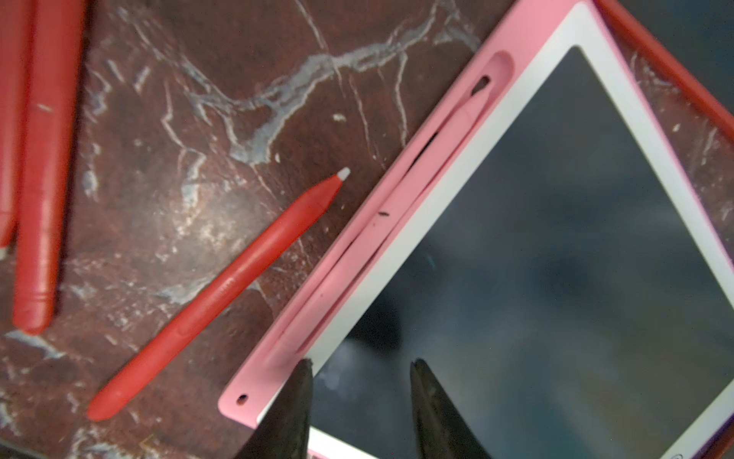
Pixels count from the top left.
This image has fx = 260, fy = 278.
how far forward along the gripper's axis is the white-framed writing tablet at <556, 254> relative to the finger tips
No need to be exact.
Estimated 3 centimeters.
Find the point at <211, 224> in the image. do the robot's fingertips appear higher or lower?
The robot's fingertips are lower in the image.
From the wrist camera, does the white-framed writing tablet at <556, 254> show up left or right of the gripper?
Right, as far as I can tell.
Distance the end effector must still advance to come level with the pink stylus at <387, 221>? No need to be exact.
Estimated 2 centimeters.
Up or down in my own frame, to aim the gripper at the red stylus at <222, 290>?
It's up in the gripper's frame.
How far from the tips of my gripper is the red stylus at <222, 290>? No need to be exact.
About 6 centimeters from the red stylus at <222, 290>.
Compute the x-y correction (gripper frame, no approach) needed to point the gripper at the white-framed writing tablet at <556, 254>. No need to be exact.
It's 8 centimeters right and 3 centimeters up.
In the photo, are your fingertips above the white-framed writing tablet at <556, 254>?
No.
